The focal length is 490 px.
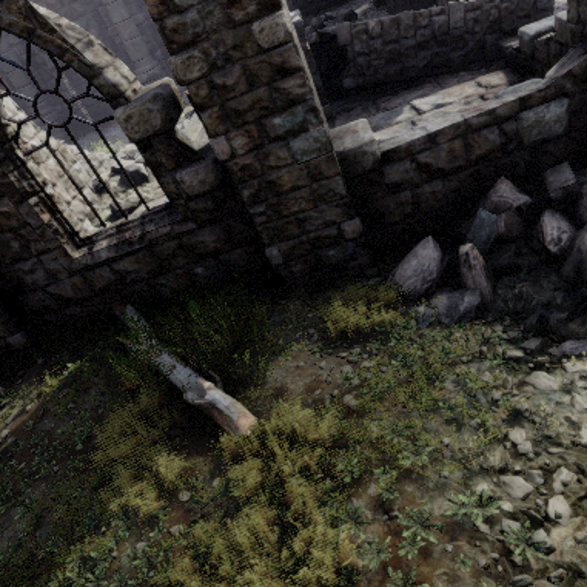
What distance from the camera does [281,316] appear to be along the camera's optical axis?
22.2 ft

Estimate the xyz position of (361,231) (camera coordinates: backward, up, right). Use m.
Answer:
(-6.69, 0.85, 0.93)

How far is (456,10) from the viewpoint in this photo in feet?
32.5

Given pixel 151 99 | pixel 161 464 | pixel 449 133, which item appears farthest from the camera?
pixel 449 133

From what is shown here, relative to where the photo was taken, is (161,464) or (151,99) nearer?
(161,464)

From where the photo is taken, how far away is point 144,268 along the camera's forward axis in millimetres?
7313

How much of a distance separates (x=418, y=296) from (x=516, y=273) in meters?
1.17

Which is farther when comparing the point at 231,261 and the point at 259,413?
the point at 231,261

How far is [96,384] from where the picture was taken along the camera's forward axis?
21.8 ft

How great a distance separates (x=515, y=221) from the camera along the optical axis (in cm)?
595

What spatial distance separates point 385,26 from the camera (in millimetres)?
10322

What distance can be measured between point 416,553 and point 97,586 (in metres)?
2.76

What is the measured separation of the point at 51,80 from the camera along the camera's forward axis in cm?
1892

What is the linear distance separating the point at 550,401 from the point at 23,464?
5.79 meters

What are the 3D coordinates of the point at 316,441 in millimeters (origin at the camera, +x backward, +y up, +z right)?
(-4756, -1404, 226)

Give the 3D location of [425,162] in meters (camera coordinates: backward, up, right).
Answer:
(-6.47, 1.75, 1.76)

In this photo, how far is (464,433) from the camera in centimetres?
454

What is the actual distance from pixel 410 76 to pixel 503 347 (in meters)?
7.61

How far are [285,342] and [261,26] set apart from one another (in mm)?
3590

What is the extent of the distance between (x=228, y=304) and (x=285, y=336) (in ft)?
3.27

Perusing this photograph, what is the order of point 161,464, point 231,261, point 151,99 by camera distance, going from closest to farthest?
point 161,464, point 151,99, point 231,261

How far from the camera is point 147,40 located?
1796cm

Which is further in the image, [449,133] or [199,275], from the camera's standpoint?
[199,275]
